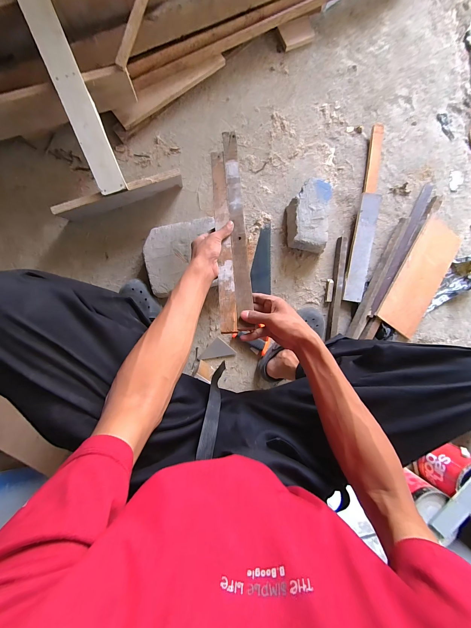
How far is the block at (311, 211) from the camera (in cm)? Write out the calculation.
Edges: (311, 178), (304, 251)
Real size ≈ 24.1 cm
Apparent size = √((311 − 304)² + (251 − 178)²) = 73 px
Focal length ≈ 230 px
Depth = focal length × real size / apparent size = 230 × 24.1 / 73 = 75.9 cm
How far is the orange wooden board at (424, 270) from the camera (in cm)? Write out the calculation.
Edges: (447, 226), (393, 327)
Real size ≈ 39.6 cm
Apparent size = √((447 − 393)² + (327 − 226)²) = 115 px
Depth = focal length × real size / apparent size = 230 × 39.6 / 115 = 79.2 cm
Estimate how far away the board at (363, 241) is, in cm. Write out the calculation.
Edges: (372, 193), (350, 302)
Real size ≈ 36.6 cm
Apparent size = √((372 − 350)² + (302 − 193)²) = 111 px
Depth = focal length × real size / apparent size = 230 × 36.6 / 111 = 75.8 cm
